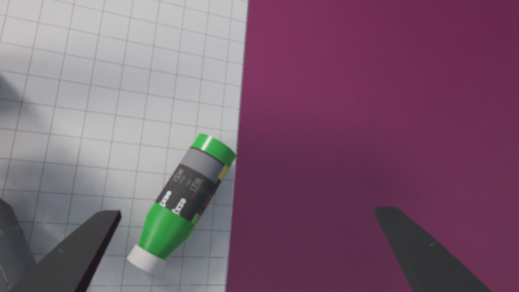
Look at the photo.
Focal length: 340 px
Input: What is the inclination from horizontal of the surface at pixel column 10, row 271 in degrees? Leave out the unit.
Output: 44
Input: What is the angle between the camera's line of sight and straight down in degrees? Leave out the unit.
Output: 21
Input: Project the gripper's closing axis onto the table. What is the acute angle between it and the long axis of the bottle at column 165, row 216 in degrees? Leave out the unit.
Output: 59
